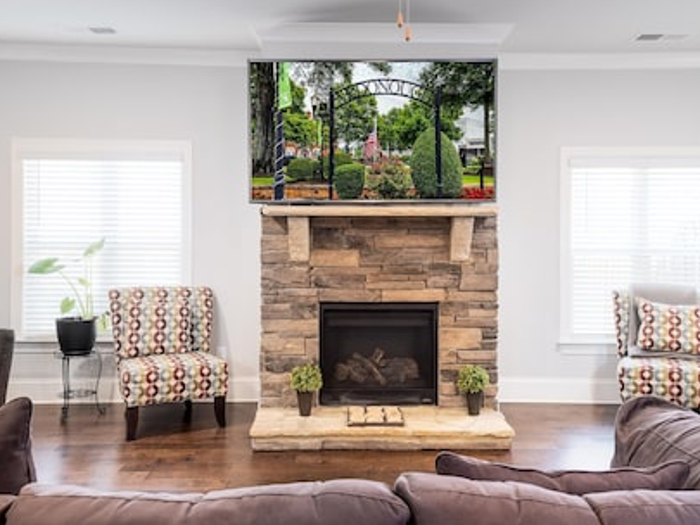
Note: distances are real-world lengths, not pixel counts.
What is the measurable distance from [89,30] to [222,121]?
1.11 metres

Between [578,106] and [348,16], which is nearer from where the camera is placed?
[348,16]

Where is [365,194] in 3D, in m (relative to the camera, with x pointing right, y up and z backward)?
(0.11, 0.47, -4.09)

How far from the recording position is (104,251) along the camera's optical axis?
15.9 feet

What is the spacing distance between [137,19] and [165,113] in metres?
0.87

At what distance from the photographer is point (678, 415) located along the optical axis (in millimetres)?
1640

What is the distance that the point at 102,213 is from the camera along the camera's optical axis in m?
4.83

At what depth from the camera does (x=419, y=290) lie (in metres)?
4.28

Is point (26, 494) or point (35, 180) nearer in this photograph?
point (26, 494)

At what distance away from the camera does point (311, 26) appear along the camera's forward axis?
4092mm

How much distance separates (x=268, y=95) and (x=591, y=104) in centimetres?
259

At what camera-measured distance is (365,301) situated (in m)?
4.30

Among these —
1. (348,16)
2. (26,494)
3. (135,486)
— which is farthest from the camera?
(348,16)

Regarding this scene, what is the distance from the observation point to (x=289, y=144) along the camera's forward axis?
4.08m

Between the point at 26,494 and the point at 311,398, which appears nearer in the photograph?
the point at 26,494

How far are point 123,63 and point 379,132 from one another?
2207mm

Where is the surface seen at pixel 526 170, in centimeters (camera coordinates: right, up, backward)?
(142, 75, -480)

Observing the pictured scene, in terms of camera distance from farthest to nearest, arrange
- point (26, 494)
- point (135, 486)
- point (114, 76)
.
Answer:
point (114, 76), point (135, 486), point (26, 494)

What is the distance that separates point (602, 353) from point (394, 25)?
3.00 m

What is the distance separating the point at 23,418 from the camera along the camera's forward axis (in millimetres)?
1328

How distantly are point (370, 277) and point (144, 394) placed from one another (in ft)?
5.57

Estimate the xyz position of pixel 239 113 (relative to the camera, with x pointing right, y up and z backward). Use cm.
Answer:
(-88, 119, -481)

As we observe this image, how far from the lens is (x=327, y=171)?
408cm
